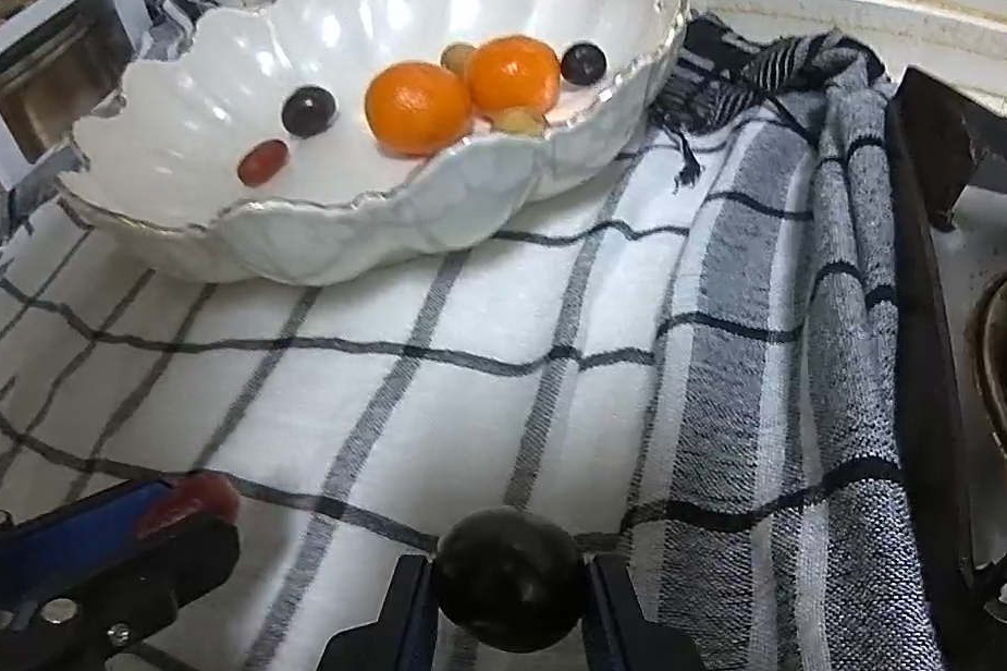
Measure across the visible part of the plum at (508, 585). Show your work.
Real size ≈ 2.5 cm
Edge pixels: (488, 646), (532, 514)
Size in the image = sqrt((532 - 488)^2 + (646 - 514)^2) = 139 px
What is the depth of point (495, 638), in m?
0.111
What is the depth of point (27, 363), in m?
0.262
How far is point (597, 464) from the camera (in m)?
0.182
